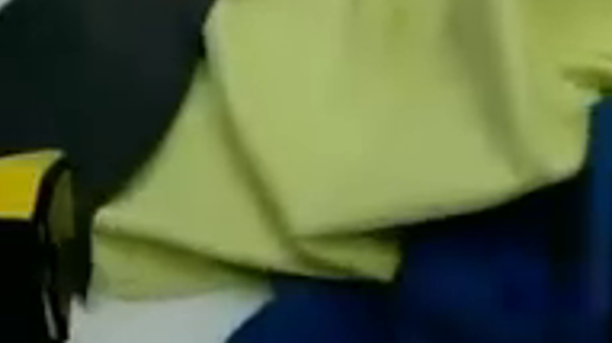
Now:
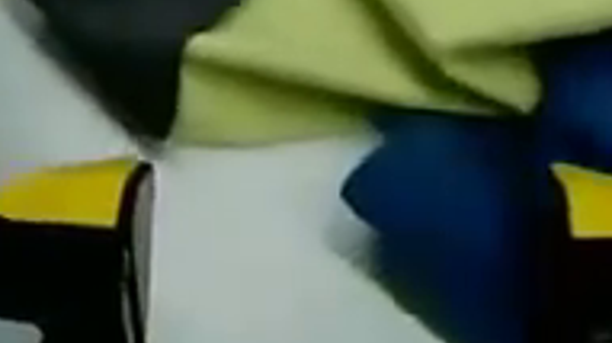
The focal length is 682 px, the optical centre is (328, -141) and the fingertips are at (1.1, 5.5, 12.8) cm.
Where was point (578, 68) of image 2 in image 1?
[433, 246]
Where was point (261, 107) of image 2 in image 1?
[162, 267]
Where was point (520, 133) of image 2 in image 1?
[383, 301]
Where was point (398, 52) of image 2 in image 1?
[275, 228]
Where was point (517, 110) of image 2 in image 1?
[380, 280]
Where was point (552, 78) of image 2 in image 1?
[410, 254]
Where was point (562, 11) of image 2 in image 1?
[413, 198]
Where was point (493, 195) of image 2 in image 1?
out of view
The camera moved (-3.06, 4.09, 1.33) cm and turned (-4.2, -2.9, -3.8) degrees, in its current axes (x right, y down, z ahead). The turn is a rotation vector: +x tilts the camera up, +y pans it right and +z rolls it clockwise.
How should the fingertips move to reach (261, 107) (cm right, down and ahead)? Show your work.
In image 1: (162, 267)
Lens distortion: too large to triangulate
Estimated depth ≈ 17.2 cm
Right of the camera ≈ -1.8 cm
Down from the camera ≈ 6.6 cm
From the fingertips = (right, down, depth) - fingertips = (-1.8, 6.6, 17.2) - (1.1, 5.5, 12.8) = (-2.9, 1.1, 4.4) cm
Between the fingers? no
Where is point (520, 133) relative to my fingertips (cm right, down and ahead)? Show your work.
In image 1: (383, 301)
Lens distortion: too large to triangulate
Estimated depth ≈ 15.0 cm
Right of the camera ≈ 4.6 cm
Down from the camera ≈ 6.6 cm
From the fingertips = (right, down, depth) - fingertips = (4.6, 6.6, 15.0) - (1.1, 5.5, 12.8) = (3.5, 1.1, 2.2) cm
Between the fingers? no
